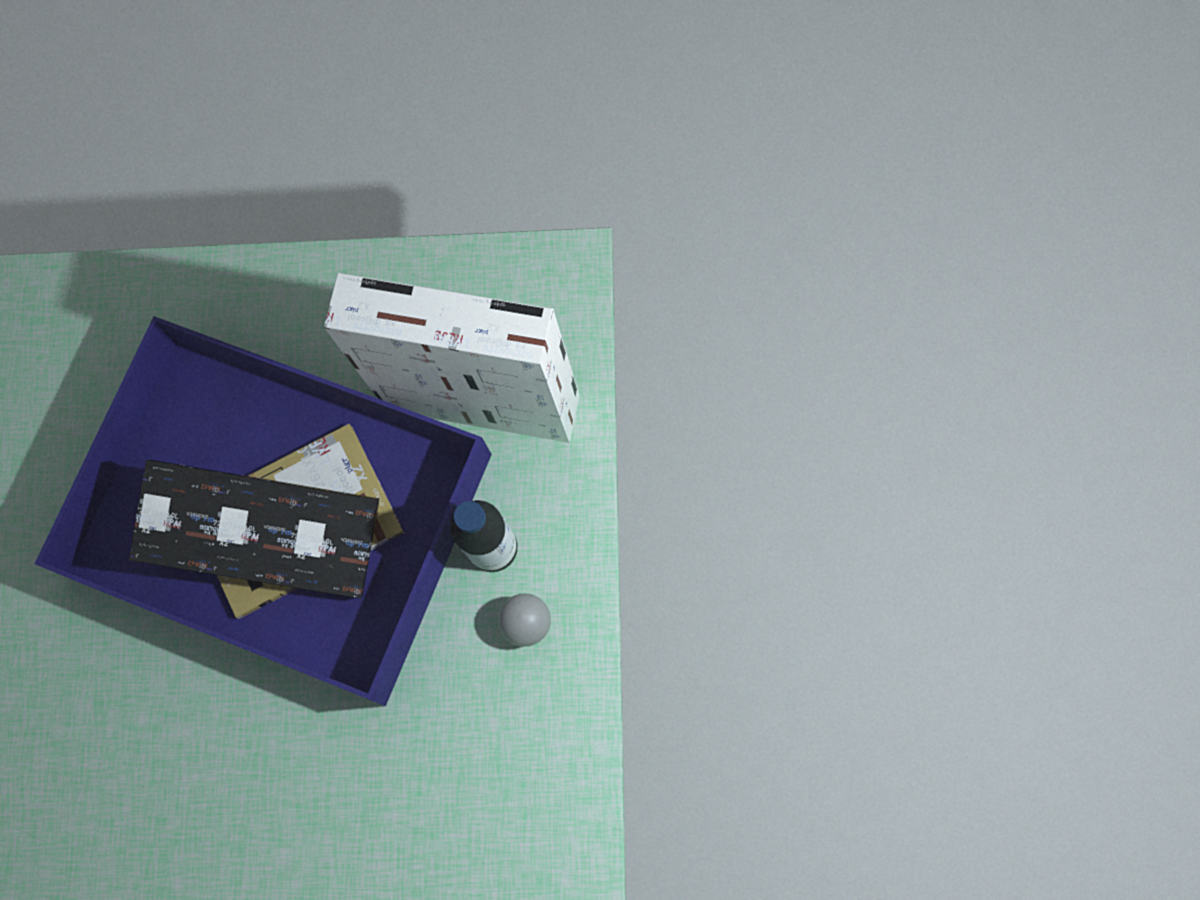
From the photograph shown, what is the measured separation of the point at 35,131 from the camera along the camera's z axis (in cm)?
261.3

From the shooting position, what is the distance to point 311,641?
1.672 m

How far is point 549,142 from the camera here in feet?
8.321

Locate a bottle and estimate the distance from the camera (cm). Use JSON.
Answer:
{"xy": [483, 535], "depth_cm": 154.7}

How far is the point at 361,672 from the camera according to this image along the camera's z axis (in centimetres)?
165.9

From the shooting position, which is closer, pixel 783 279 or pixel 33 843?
pixel 33 843

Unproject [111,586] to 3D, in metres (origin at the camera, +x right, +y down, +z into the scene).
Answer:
(-0.544, 0.152, 1.704)

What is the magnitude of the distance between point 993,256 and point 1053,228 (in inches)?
4.20

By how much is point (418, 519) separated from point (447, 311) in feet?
1.077

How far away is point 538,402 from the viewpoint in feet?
5.138

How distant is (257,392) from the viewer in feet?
5.738

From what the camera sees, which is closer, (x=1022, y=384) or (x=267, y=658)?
(x=267, y=658)

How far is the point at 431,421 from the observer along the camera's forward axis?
5.410 ft

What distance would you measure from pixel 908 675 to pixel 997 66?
101.2cm

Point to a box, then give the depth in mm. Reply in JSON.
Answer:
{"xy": [254, 529], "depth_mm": 1644}

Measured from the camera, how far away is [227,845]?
1.626m

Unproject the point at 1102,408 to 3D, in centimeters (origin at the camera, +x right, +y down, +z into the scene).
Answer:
(77.3, -6.4, 235.4)

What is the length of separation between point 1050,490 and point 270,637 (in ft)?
4.072

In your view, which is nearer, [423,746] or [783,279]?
[423,746]
